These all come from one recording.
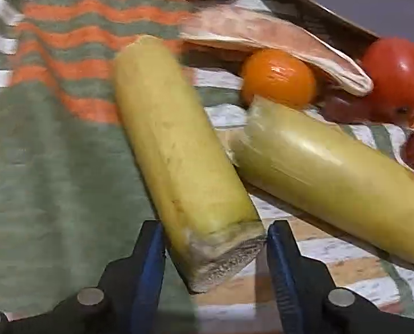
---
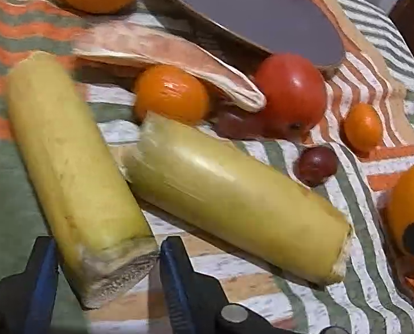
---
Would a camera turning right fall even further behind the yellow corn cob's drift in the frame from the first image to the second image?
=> yes
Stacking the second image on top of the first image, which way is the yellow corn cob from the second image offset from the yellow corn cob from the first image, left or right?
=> left
